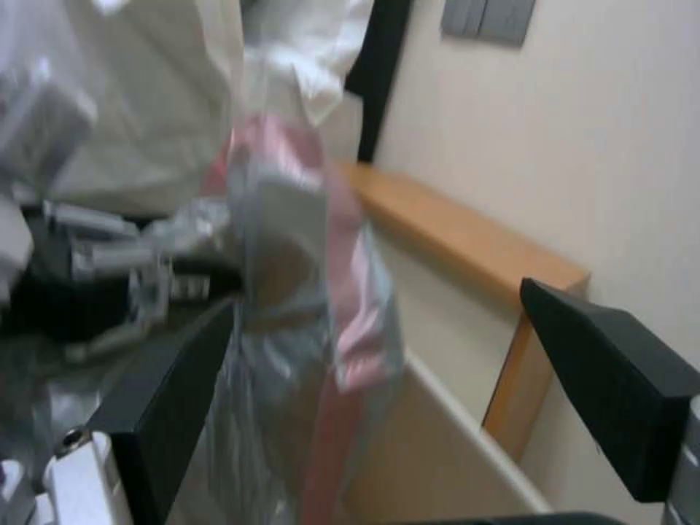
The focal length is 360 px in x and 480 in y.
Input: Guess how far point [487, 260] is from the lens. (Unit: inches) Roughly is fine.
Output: 15 inches.
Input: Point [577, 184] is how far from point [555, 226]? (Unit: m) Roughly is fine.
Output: Close to 0.06 meters.
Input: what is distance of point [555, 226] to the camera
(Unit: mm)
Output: Looks like 604 millimeters.
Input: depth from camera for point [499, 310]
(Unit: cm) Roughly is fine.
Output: 35 centimeters, roughly.
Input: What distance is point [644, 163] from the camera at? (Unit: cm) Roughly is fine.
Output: It's 52 centimeters away.
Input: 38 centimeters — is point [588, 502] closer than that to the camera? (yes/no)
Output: no
